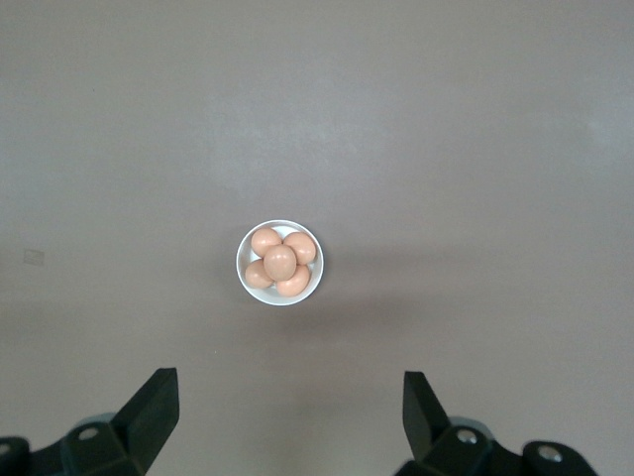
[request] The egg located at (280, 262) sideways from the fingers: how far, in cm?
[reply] left: 3.6
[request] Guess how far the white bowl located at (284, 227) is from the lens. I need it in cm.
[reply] 54.8
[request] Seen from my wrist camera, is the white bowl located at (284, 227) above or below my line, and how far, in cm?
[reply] up: 3.2
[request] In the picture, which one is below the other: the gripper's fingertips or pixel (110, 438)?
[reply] pixel (110, 438)
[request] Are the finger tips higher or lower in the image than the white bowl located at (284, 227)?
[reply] lower
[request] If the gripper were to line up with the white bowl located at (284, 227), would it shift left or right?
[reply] left
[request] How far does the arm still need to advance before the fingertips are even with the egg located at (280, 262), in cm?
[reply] 33.6
